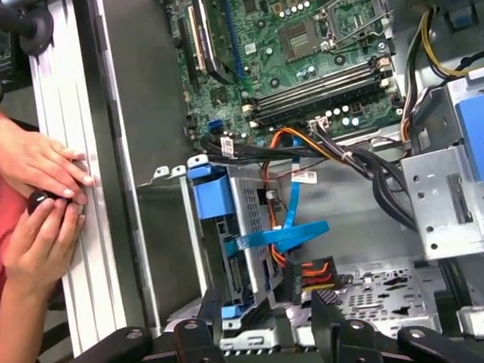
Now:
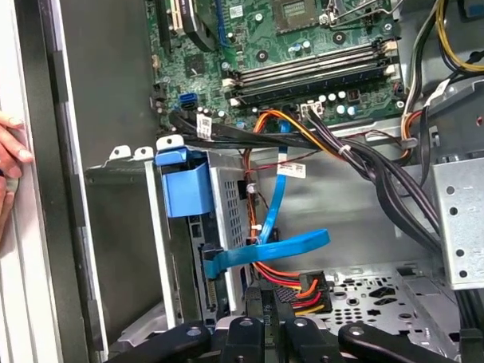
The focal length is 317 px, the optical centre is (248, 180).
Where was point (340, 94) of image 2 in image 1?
[344, 108]
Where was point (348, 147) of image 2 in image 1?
[349, 153]
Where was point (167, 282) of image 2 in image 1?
[202, 271]
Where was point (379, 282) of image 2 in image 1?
[395, 274]
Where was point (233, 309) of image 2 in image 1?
[255, 292]
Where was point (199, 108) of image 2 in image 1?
[225, 132]
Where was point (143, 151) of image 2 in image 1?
[178, 169]
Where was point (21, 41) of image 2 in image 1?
[88, 96]
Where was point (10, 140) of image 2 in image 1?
[76, 170]
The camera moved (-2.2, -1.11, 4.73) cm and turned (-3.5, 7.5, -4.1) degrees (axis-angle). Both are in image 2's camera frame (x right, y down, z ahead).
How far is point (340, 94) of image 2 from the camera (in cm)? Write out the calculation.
Same point in image 1: (344, 108)
Lens distortion: small
Corrected for the turn = (344, 108) rotated by (3.5, -7.5, 4.1) degrees = (307, 95)
Shift in x = 307 - 340 = -33 px
Pixels from centre = 307 - 248 = 59 px
Depth = (focal length × move right - pixels from centre × move ahead) / shift = (317 × (-2.2) - 59 × 4.73) / (-33) = (-697.4 - 279.07) / (-33) = -976.47 / (-33) = 29.6 cm
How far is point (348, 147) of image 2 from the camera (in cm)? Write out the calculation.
Same point in image 1: (349, 153)
Lens distortion: small
Corrected for the turn = (349, 153) rotated by (3.5, -7.5, 4.1) degrees = (308, 140)
Shift in x = 308 - 348 = -40 px
Pixels from centre = 308 - 248 = 60 px
Depth = (focal length × move right - pixels from centre × move ahead) / shift = (317 × (-2.2) - 60 × 4.73) / (-40) = (-697.4 - 283.8) / (-40) = -981.2 / (-40) = 24.5 cm
